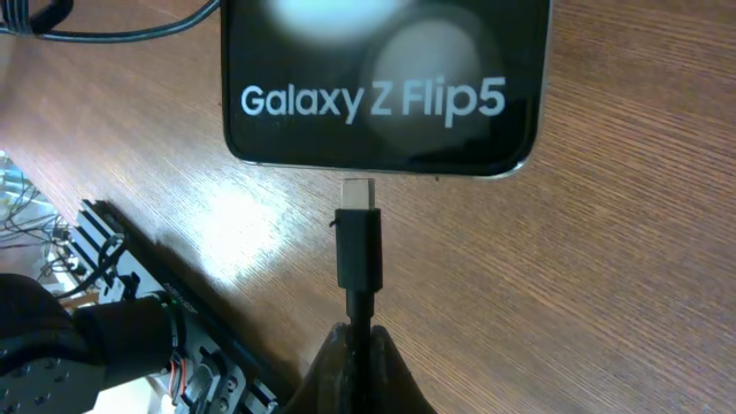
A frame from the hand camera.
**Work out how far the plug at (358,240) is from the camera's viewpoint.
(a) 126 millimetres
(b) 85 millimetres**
(b) 85 millimetres

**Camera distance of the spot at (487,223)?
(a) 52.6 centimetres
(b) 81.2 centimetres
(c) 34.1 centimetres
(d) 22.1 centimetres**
(d) 22.1 centimetres

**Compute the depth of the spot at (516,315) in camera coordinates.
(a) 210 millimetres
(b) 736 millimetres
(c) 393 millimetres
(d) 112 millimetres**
(a) 210 millimetres

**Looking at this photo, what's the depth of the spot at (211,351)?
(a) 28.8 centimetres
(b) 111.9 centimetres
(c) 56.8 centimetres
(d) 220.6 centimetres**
(a) 28.8 centimetres

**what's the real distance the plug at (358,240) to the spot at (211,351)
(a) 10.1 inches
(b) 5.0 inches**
(a) 10.1 inches

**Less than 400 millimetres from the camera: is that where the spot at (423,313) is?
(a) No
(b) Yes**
(b) Yes

